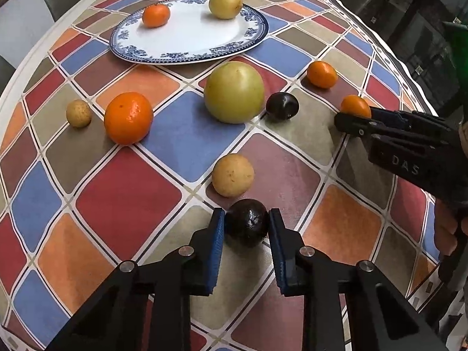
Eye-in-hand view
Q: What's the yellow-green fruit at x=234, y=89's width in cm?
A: 4.5 cm
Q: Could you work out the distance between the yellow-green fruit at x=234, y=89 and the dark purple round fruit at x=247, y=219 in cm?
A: 8.6 cm
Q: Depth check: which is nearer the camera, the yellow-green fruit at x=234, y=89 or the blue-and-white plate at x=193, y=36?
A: The yellow-green fruit
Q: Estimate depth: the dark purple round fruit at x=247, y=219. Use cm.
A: 10.6 cm
